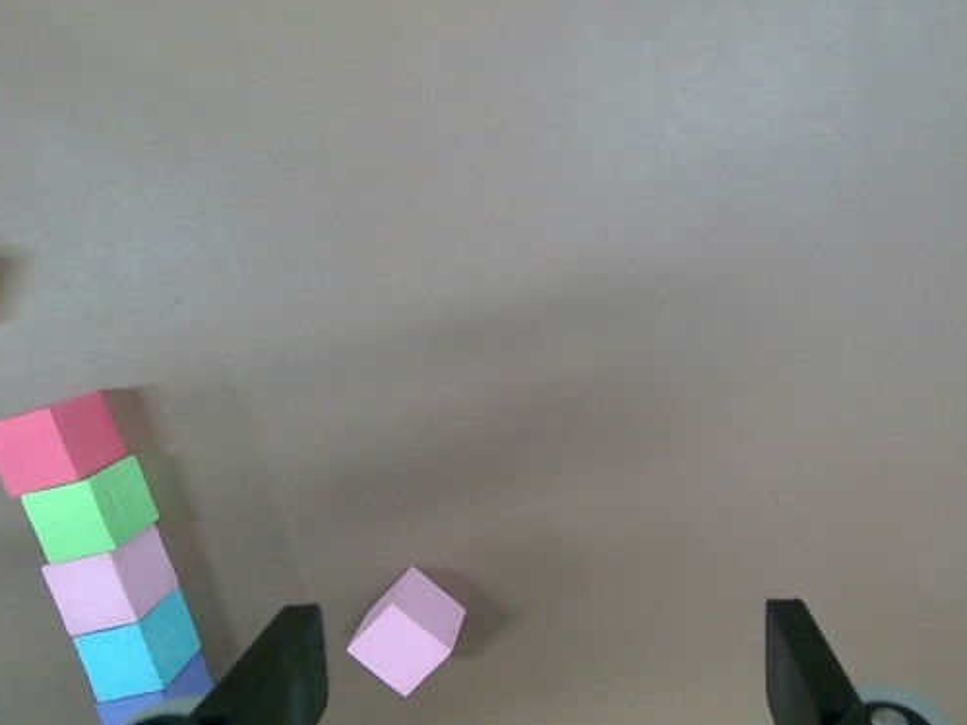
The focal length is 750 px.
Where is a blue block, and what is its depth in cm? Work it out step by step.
Pixel: (134, 660)
Edges: (129, 625), (159, 688)
Apparent size = sqrt((159 - 129)^2 + (688 - 625)^2) = 70 px
Physical size ≈ 5.8 cm
Depth = focal length * physical size / apparent size = 750 * 5.8 / 70 = 62.1 cm
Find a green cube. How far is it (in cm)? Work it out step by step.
Pixel: (86, 518)
Edges: (80, 480), (106, 551)
Apparent size = sqrt((106 - 80)^2 + (551 - 480)^2) = 76 px
Physical size ≈ 6.1 cm
Depth = focal length * physical size / apparent size = 750 * 6.1 / 76 = 60.2 cm
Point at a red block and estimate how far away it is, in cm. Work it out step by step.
Pixel: (53, 446)
Edges: (43, 407), (66, 483)
Apparent size = sqrt((66 - 43)^2 + (483 - 407)^2) = 79 px
Physical size ≈ 6.0 cm
Depth = focal length * physical size / apparent size = 750 * 6.0 / 79 = 57.0 cm
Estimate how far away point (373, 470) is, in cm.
62.9
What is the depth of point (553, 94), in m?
0.561
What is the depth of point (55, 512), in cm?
57.4
